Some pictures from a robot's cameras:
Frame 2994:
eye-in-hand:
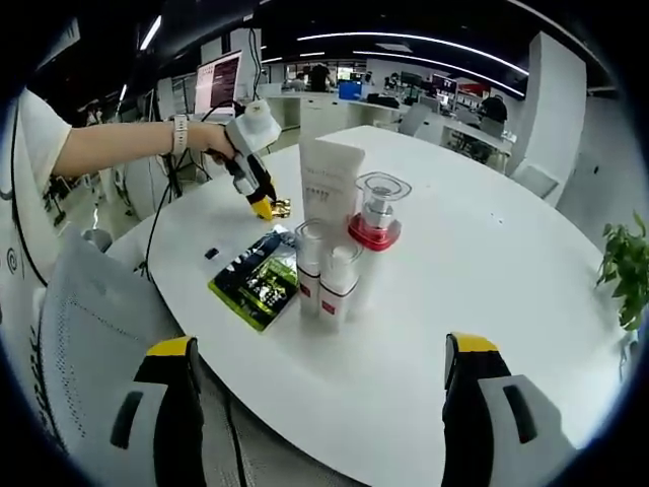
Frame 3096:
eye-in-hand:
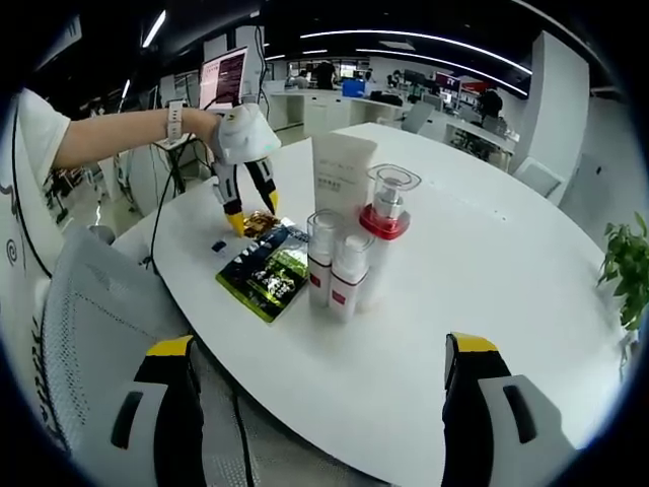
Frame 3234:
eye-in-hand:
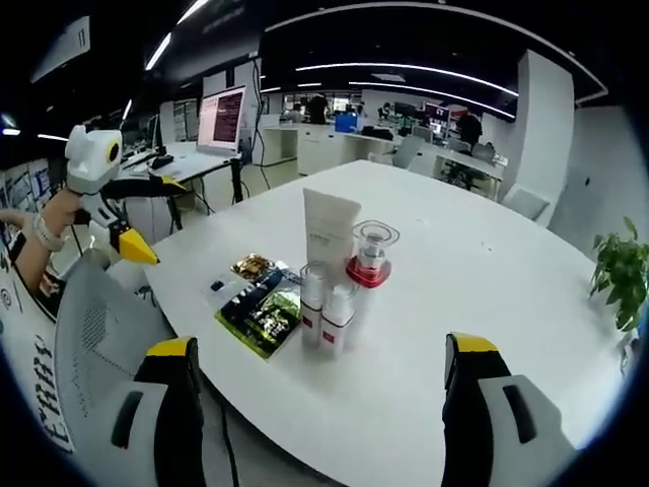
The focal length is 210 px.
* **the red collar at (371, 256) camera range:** 0.188m
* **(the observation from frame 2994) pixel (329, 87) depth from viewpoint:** 3.401m
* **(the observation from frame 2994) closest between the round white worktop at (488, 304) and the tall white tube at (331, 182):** the tall white tube
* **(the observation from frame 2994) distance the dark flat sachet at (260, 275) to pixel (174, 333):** 0.154m
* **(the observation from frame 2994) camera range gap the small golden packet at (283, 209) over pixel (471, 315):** 0.168m
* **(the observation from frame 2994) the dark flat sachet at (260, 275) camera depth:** 0.288m
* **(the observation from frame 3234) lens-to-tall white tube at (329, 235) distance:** 0.206m
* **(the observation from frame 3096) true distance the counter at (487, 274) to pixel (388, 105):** 2.379m
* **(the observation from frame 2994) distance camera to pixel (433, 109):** 2.774m
